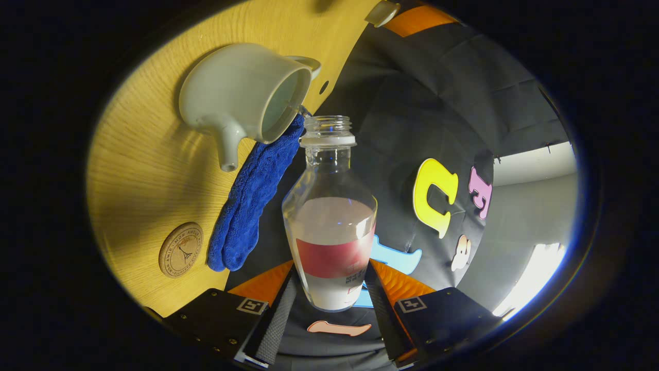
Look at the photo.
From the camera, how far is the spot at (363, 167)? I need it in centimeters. 53.9 cm
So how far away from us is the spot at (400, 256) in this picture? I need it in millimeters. 529 mm
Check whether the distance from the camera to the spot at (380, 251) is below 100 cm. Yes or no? Yes
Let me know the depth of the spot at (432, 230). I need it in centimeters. 59.4 cm
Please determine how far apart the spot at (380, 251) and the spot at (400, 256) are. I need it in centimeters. 10.0 cm
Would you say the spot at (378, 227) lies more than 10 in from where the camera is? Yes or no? Yes
